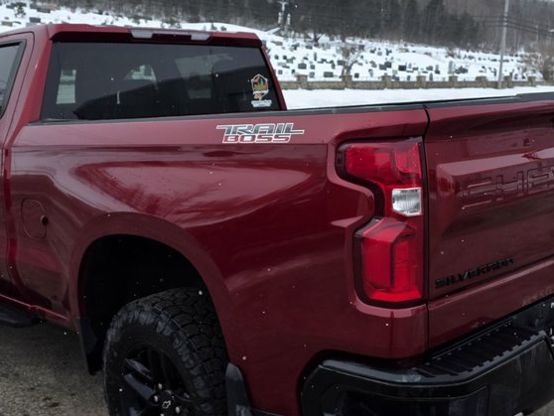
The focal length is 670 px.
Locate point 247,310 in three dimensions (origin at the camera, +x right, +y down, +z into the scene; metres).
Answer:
(-0.09, 0.32, 2.11)

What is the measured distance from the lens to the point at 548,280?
2.37m

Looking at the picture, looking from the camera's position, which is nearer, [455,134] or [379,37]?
[455,134]

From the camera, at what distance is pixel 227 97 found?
12.2ft

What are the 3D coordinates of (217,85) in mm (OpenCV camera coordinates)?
(-328, -679, 3697)

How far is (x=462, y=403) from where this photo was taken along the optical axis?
1.86 meters

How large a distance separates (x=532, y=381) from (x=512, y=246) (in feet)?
1.36

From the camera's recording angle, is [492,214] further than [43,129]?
No

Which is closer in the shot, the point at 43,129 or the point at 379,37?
the point at 43,129

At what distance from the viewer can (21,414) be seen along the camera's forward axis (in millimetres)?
3272

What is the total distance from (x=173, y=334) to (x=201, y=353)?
12 cm

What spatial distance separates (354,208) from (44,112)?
187 cm

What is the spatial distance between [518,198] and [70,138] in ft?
5.69

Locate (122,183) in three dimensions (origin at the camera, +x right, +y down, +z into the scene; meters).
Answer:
(-0.57, -0.09, 2.48)

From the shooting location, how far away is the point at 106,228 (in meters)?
2.55

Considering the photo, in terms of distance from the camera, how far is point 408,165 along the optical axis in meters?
1.82

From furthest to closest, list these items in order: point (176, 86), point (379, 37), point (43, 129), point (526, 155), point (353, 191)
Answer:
point (379, 37) → point (176, 86) → point (43, 129) → point (526, 155) → point (353, 191)

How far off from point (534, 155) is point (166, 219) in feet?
4.06

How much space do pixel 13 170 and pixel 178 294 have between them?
111 centimetres

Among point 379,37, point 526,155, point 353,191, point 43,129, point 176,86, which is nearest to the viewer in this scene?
point 353,191

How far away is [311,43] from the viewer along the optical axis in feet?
200

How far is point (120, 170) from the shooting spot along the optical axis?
98.3 inches

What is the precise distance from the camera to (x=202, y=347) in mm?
2298
